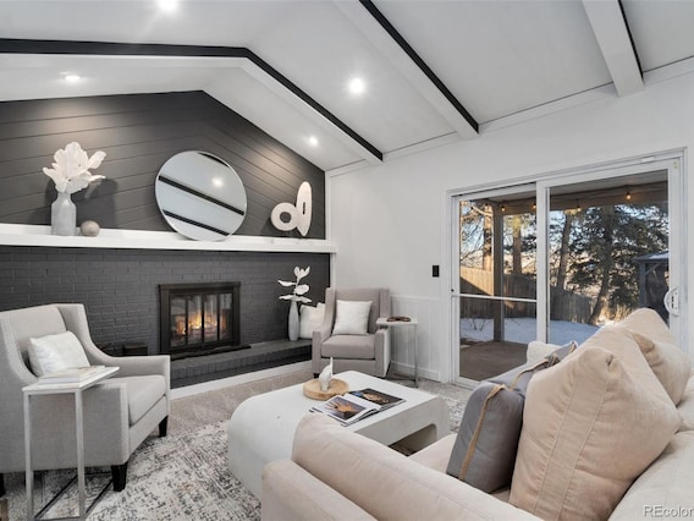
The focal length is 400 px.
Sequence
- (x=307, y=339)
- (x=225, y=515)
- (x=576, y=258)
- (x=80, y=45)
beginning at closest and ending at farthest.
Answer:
(x=225, y=515) < (x=80, y=45) < (x=576, y=258) < (x=307, y=339)

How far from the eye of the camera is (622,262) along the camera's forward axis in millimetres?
3004

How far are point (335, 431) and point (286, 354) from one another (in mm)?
3310

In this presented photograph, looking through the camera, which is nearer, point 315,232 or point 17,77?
point 17,77

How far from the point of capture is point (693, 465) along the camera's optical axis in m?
0.91

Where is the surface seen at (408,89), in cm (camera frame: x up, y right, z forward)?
(150, 54, 352)

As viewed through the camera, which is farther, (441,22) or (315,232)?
(315,232)

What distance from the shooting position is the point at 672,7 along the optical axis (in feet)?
7.68

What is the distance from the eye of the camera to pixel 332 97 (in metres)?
3.82

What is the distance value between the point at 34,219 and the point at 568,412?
154 inches

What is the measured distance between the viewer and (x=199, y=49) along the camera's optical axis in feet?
10.4

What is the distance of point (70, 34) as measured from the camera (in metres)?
2.54

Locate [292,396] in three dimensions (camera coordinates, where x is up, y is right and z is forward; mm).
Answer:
(-787, -317, 2286)

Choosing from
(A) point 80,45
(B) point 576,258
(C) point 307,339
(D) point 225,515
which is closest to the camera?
(D) point 225,515

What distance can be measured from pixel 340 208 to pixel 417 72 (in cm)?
219

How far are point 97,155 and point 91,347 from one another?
5.47ft

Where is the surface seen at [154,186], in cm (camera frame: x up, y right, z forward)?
(73, -192, 387)

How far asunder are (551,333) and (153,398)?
10.0 feet

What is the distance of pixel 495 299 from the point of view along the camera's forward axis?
378cm

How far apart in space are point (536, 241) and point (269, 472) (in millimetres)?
3043

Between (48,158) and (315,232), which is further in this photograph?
(315,232)

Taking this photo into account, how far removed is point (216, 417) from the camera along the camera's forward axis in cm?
302

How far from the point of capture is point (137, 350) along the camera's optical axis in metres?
3.37
